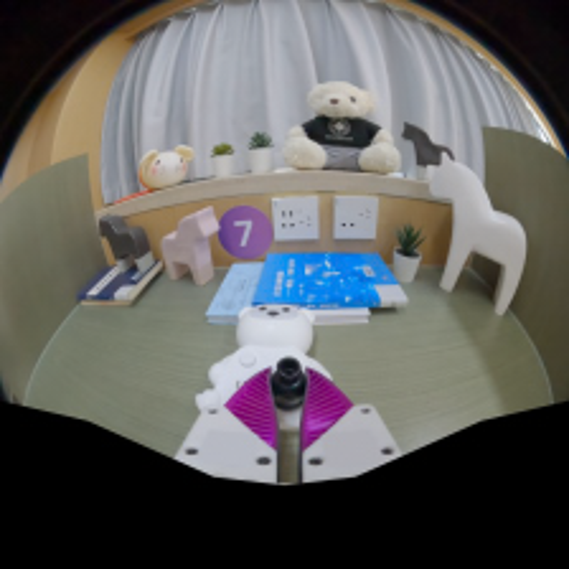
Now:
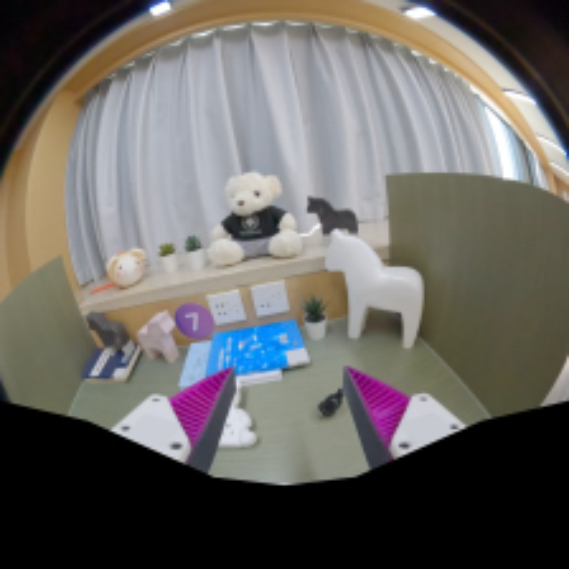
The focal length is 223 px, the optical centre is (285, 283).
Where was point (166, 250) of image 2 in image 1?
[222, 150]
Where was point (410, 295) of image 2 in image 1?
[516, 248]
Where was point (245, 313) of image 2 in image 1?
[318, 231]
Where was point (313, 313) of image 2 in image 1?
[405, 248]
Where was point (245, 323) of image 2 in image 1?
[314, 246]
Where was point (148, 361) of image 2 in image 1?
[168, 281]
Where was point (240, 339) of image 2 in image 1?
[306, 262]
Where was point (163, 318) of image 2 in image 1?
[205, 216]
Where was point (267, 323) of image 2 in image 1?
[343, 252]
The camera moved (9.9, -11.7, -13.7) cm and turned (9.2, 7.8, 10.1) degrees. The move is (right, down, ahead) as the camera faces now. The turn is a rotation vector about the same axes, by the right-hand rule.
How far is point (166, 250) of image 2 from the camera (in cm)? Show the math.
In image 1: (222, 150)
Lens distortion: too large to triangulate
Depth ≈ 63.0 cm
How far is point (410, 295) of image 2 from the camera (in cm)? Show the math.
In image 1: (516, 248)
Lens distortion: too large to triangulate
Depth ≈ 40.3 cm
